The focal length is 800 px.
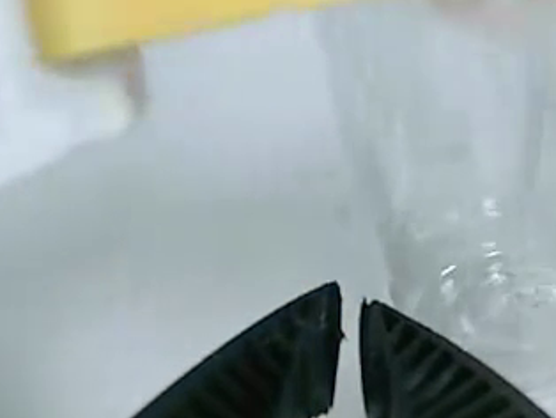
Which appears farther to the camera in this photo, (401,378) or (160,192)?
(160,192)

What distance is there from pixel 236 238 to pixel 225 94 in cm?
11.6

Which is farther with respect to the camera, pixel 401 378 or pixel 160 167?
pixel 160 167

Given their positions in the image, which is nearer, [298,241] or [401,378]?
[401,378]

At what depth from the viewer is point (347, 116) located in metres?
0.398

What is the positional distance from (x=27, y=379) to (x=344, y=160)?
161mm

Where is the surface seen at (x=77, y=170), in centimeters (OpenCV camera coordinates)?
(-9.4, -1.8, 40.1)

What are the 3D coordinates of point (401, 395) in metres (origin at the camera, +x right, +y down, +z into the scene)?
(0.017, 0.026, 0.109)

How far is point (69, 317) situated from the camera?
32.4 centimetres

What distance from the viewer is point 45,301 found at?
333 mm

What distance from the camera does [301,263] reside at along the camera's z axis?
12.74 inches

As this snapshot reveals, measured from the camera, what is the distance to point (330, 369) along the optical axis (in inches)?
5.03

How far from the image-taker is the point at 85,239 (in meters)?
0.359

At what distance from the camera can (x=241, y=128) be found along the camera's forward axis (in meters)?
0.405

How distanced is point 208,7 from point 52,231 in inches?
11.98

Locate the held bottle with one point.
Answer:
(500,208)

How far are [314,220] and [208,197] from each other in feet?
0.175

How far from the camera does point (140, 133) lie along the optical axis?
1.372 ft
